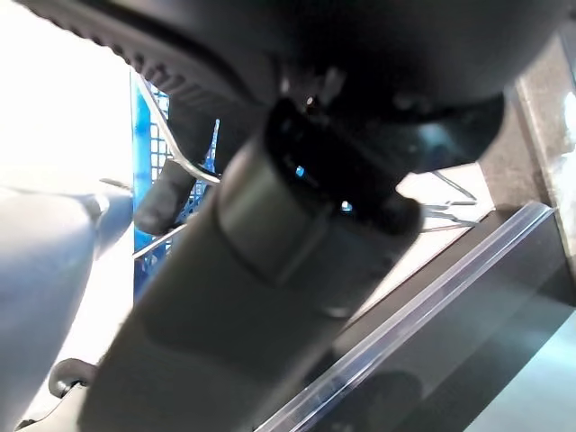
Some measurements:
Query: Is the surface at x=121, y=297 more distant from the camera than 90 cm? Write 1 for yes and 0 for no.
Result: 0
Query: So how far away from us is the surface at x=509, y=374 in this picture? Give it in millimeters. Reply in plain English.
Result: From the lens, the surface at x=509, y=374 is about 612 mm away.
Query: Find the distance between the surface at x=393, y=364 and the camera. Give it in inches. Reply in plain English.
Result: The surface at x=393, y=364 has a depth from the camera of 19.9 in.
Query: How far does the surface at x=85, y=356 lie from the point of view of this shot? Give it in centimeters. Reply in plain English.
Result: The depth of the surface at x=85, y=356 is 46.6 cm.
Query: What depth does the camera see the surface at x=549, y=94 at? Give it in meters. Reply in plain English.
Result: In camera coordinates, the surface at x=549, y=94 has a depth of 0.575 m.
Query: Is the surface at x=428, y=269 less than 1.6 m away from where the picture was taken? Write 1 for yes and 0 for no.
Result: 1
